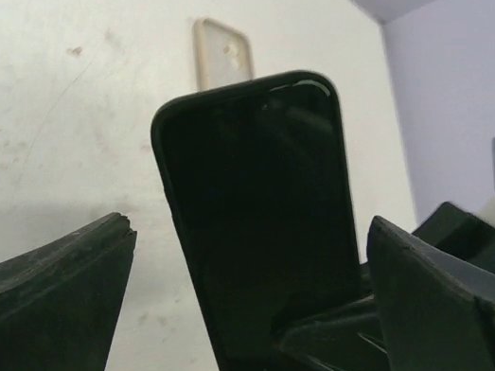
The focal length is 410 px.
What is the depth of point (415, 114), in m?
0.847
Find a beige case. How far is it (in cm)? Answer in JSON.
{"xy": [224, 66], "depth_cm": 43.7}
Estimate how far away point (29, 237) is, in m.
0.259
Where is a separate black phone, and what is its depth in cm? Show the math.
Location: (249, 150)
Edges: (184, 255), (352, 216)
Size in pixels = sqrt((352 - 184)**2 + (255 - 216)**2) = 172 px
Real size ~ 7.3 cm
Distance from the camera = focal length * real size / size in pixels = 410 * 7.3 / 172 = 17.4 cm
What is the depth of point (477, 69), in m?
0.780
